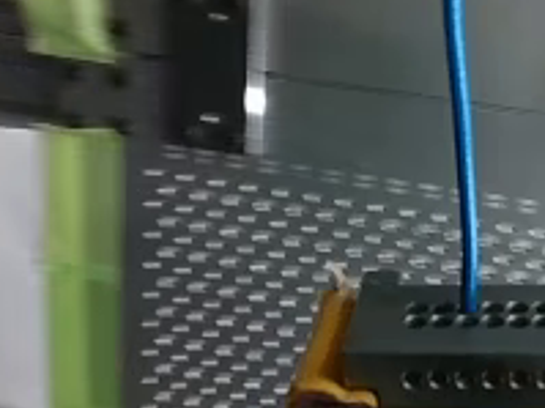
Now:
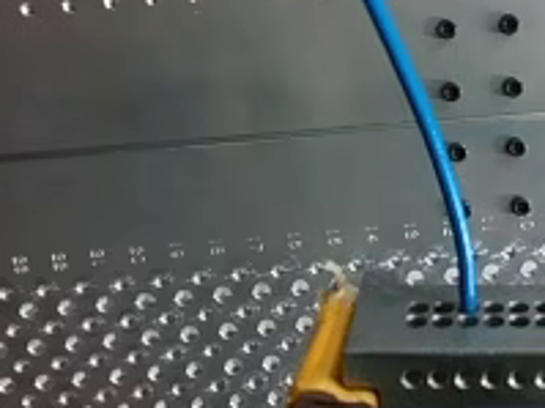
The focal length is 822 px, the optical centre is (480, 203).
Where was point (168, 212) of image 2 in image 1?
out of view
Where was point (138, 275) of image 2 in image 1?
out of view
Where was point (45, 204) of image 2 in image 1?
out of view
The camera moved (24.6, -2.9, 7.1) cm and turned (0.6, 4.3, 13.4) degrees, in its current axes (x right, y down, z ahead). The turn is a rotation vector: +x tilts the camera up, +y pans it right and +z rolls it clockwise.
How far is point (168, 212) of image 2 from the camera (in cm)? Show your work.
In image 1: out of view, so can't triangulate
Depth: about 41.7 cm
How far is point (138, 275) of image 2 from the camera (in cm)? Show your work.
In image 1: out of view, so can't triangulate
Depth: about 42.4 cm
